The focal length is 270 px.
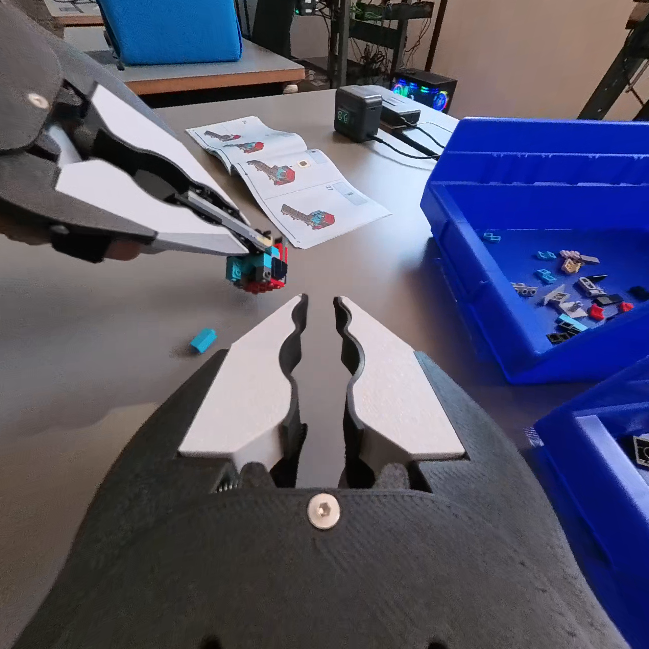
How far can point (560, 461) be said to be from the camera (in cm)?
13.7

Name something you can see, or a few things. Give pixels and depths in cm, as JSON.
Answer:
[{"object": "blue bin", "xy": [520, 196], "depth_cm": 27.9}, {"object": "open instruction booklet", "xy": [298, 182], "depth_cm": 35.1}, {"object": "black charger", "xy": [358, 109], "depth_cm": 42.2}, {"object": "lego model", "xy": [258, 268], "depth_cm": 20.2}, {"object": "loose teal brick", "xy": [203, 340], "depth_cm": 19.9}]

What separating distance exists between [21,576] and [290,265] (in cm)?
24.8

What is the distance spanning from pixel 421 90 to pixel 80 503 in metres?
2.781

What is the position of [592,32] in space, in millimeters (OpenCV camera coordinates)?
(1629, -1773, 1656)

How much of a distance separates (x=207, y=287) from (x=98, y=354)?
0.306 ft

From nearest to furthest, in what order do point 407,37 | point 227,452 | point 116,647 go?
point 116,647, point 227,452, point 407,37

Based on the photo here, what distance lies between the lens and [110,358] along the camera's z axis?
19.9 centimetres

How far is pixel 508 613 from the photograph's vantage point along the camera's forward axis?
0.040 m

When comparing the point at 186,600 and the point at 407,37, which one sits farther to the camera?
the point at 407,37

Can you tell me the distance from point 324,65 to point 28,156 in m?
3.992

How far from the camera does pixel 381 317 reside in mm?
230

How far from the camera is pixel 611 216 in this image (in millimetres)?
303

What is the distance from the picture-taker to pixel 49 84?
119 mm

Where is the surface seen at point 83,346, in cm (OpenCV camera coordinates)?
(-18.0, 1.7, 20.4)

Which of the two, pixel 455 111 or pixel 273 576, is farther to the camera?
pixel 455 111

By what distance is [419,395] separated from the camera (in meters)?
0.080

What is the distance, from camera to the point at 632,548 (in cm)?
10.9
